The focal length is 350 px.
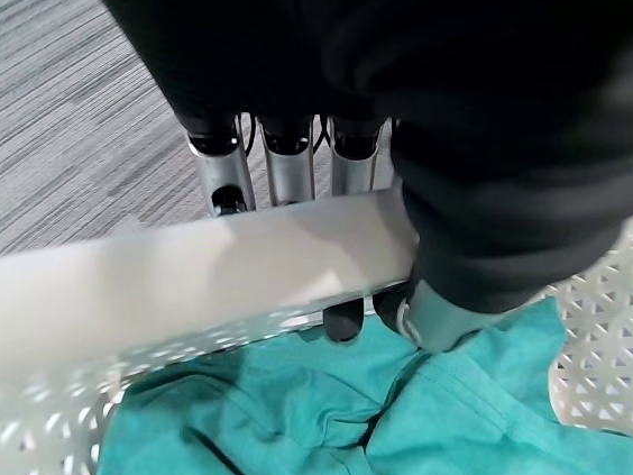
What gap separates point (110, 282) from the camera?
7.7 cm

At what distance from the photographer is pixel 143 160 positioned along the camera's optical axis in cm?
69.5

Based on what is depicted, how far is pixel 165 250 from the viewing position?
0.264 feet

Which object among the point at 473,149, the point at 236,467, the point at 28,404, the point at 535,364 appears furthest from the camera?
the point at 535,364

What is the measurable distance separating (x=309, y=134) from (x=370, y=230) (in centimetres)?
5.3

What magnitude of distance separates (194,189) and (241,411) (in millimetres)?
586

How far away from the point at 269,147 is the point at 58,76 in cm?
82.1

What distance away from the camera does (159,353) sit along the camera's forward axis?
0.103 m

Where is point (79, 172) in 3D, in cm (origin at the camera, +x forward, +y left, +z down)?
(66.7, 42.7, -11.5)

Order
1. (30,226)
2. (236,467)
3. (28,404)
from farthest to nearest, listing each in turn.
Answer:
(30,226), (236,467), (28,404)

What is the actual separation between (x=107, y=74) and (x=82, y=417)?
0.795m

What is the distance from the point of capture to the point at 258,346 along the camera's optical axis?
17.2 centimetres

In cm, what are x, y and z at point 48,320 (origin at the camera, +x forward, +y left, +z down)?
(7.4, 5.5, 1.7)

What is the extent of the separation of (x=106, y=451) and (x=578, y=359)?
25.5 cm

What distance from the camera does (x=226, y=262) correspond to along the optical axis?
84 millimetres

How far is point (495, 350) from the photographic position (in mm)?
194

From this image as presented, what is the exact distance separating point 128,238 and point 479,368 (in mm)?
178

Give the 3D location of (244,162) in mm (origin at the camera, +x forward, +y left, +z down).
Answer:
(131, 26, -27)

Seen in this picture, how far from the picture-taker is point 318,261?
91 mm

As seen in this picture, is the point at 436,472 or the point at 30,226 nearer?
the point at 436,472

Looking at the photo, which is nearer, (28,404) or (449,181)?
(449,181)

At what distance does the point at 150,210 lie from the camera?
0.658m

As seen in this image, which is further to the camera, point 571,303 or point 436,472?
point 571,303
